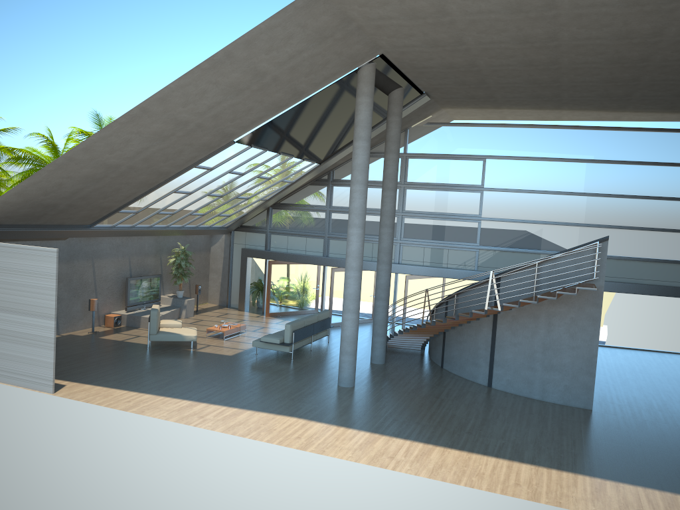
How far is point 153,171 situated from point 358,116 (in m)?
4.80

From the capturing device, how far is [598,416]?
39.1ft

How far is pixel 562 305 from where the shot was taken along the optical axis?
12.4m

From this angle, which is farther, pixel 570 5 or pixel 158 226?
pixel 158 226

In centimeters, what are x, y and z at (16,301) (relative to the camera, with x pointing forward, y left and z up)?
(1139, 626, -91)

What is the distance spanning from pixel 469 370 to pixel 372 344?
98.5 inches

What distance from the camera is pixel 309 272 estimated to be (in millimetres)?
21477

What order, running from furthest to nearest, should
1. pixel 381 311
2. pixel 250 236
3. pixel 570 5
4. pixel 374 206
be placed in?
pixel 250 236
pixel 374 206
pixel 381 311
pixel 570 5

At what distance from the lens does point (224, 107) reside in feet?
38.0

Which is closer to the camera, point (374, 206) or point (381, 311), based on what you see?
point (381, 311)

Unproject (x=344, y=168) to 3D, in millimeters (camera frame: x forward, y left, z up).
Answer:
(19385, -164, 2853)

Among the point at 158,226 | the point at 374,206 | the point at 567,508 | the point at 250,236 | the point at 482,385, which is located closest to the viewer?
the point at 567,508

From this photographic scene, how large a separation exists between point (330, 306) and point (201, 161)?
23.9 feet

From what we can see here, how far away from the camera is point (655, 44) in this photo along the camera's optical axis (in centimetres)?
1053

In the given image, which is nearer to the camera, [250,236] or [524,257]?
[524,257]

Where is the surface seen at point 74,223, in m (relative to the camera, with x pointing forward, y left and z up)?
(14.47, 6.54, 0.78)

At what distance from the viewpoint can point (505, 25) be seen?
10.0 m

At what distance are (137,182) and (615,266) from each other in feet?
43.8

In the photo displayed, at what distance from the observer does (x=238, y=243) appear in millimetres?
21735

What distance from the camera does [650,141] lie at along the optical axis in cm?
1681

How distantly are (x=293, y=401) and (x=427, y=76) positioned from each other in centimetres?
808

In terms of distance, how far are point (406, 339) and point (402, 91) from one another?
638 centimetres

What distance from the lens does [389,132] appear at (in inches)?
574
